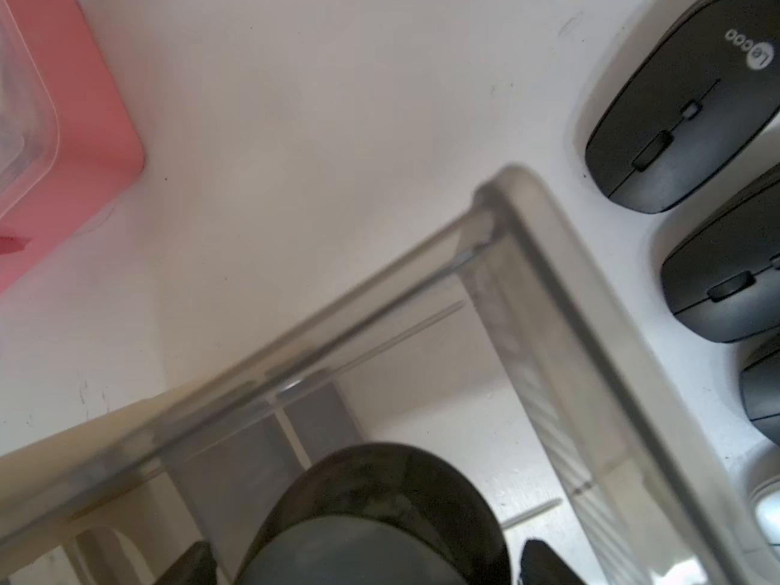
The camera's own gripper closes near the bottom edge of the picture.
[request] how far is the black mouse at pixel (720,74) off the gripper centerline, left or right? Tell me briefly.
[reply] Around 152 millimeters to the right.
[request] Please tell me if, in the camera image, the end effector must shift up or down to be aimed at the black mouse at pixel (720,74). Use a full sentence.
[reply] Shift up, then it points at the black mouse at pixel (720,74).
